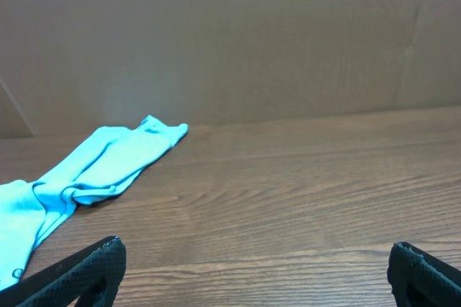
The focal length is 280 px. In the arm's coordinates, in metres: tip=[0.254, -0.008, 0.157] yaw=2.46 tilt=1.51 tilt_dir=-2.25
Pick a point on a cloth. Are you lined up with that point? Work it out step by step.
Cloth: pixel (29, 207)
Where the gripper would land, going straight down: below the picture
Gap right in the picture ≈ -0.300 m
Gap up in the picture ≈ 0.208 m
Picture right, in the arm's axes = (cos(yaw), sin(yaw)) = (cos(2.46), sin(2.46)) = (-0.777, 0.630)
Picture up, in the arm's axes = (-sin(yaw), cos(yaw)) = (-0.630, -0.777)
Move = gap right × picture right + gap up × picture up = -0.300 × (-0.777, 0.630) + 0.208 × (-0.630, -0.777) = (0.102, -0.351) m
New position = tip + move = (0.254, -0.008) + (0.102, -0.351) = (0.356, -0.359) m
Distance to move = √(0.102² + (-0.351)²) = 0.366 m
Lined up (within 0.02 m)? 0.366 ≥ 0.02, so no
